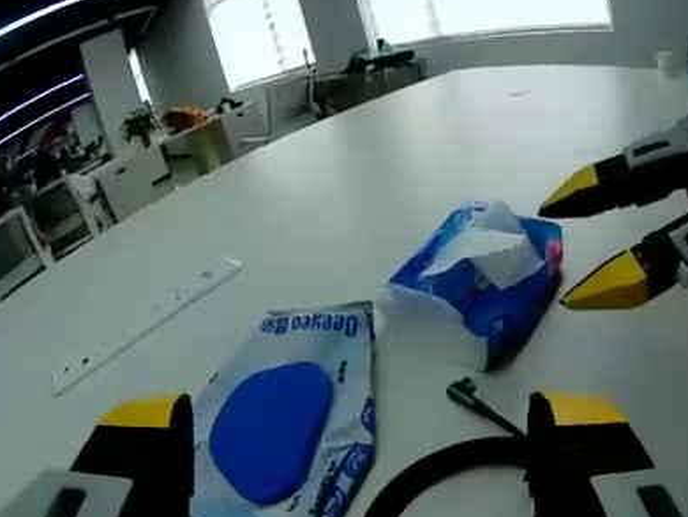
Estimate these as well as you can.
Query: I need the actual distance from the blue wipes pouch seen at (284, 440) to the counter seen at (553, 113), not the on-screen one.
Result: 82.5 centimeters.
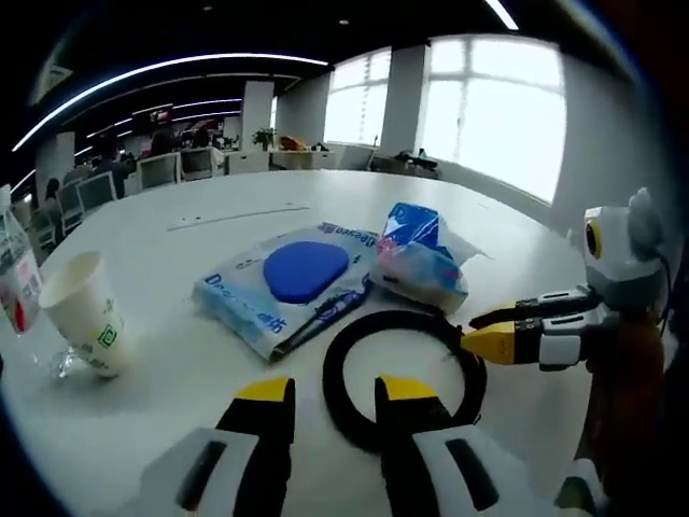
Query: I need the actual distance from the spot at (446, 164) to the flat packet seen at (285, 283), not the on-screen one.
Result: 261.1 centimeters.
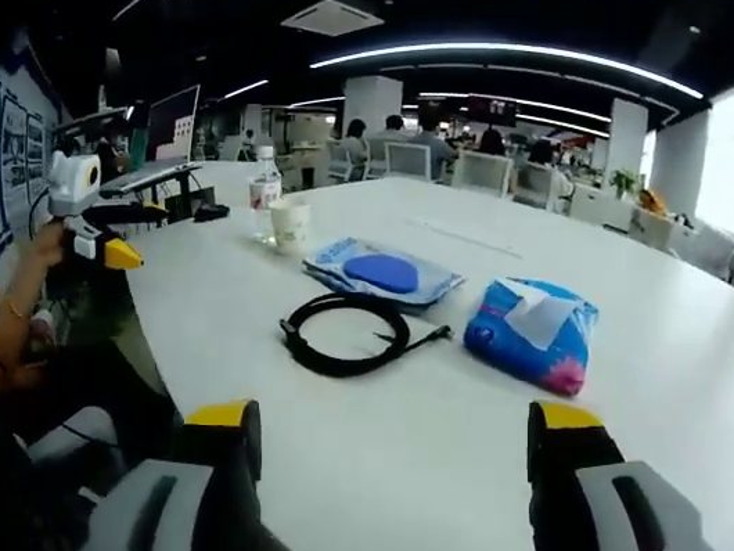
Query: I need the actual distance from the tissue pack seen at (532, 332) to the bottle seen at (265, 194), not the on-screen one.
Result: 46.7 centimeters.
